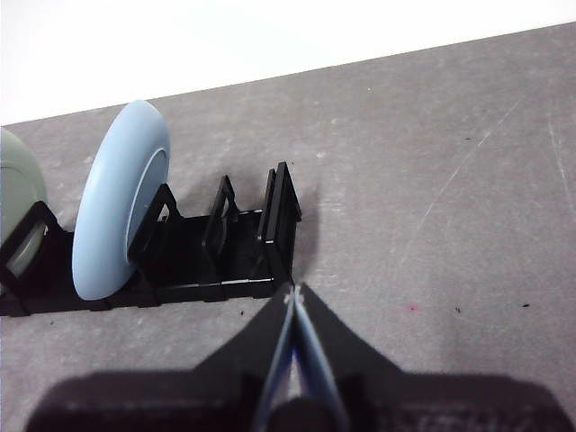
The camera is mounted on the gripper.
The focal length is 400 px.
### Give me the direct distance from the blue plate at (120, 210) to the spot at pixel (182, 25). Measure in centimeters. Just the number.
53.2

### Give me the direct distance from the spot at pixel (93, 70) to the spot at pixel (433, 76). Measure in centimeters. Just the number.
64.2

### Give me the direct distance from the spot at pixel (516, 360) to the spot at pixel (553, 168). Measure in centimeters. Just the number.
23.6

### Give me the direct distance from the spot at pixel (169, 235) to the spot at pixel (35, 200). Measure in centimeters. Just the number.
16.7

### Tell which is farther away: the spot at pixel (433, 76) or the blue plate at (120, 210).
spot at pixel (433, 76)

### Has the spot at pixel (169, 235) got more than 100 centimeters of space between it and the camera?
no

